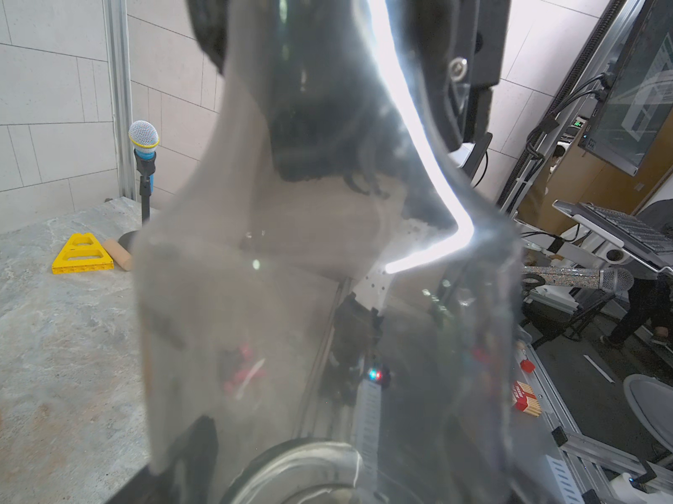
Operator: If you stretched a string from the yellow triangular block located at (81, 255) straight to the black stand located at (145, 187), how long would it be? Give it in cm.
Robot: 18.1 cm
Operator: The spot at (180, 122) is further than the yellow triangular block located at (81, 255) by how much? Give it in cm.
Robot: 18.9 cm
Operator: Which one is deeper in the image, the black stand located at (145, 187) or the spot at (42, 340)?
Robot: the black stand located at (145, 187)
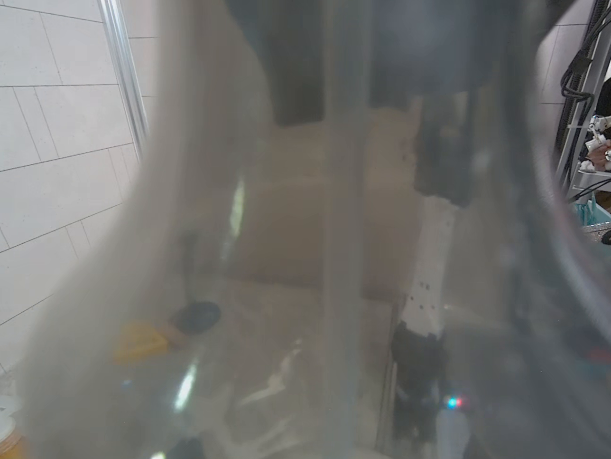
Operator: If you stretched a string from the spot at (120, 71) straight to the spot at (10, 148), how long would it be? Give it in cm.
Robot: 29.9 cm
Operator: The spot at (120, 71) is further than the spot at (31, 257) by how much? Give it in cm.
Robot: 14.3 cm
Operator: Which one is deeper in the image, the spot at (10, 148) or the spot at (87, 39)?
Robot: the spot at (87, 39)
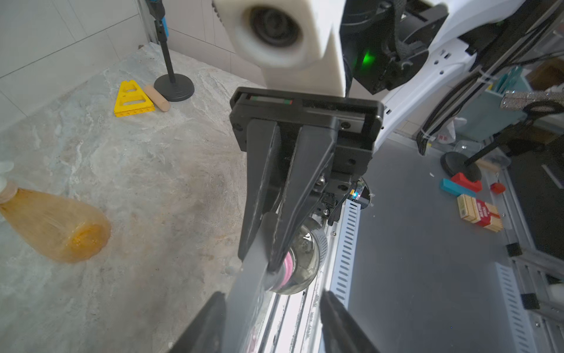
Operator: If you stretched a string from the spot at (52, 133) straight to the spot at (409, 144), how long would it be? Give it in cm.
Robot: 98.1 cm
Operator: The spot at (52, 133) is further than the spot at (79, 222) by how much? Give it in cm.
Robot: 14.6 cm
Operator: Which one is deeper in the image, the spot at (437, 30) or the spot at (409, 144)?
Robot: the spot at (409, 144)
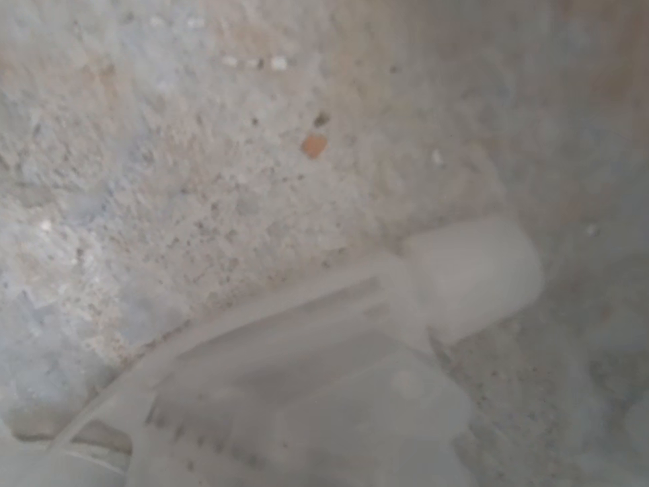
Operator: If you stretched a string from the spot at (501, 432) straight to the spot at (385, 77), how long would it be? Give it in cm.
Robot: 6.5 cm
